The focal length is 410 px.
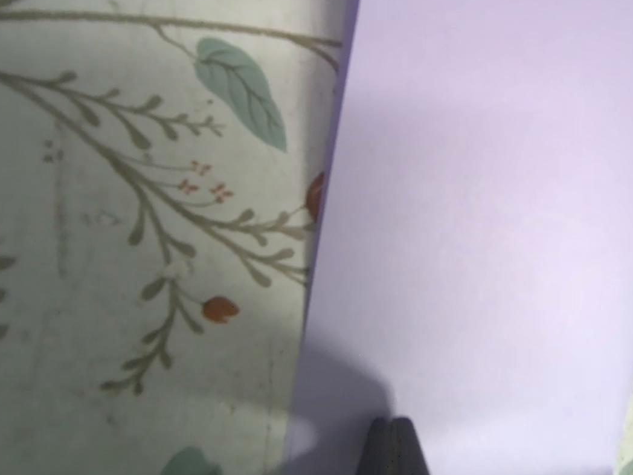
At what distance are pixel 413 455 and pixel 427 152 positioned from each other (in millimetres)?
58

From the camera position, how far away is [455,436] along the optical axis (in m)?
0.101

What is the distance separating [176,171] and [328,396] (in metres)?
0.054

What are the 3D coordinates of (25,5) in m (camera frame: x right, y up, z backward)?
(-0.047, 0.036, -0.074)

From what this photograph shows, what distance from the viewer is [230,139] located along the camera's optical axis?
84 millimetres

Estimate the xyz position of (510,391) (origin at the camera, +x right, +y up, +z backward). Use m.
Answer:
(0.051, -0.038, -0.101)

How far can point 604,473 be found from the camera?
120mm

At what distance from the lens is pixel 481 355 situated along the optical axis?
0.320 ft

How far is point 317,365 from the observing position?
9.2 cm

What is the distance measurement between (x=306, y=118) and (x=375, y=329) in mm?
46

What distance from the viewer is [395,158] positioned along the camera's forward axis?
0.086 m

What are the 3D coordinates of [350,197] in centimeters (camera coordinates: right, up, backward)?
(0.8, 0.8, -8.7)

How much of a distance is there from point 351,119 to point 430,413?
0.222ft

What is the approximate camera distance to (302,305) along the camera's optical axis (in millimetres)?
91

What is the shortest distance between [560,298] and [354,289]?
0.056 metres

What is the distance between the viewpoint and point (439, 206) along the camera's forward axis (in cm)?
8.9

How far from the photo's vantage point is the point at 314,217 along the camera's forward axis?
89 millimetres

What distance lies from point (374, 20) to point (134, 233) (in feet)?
0.200
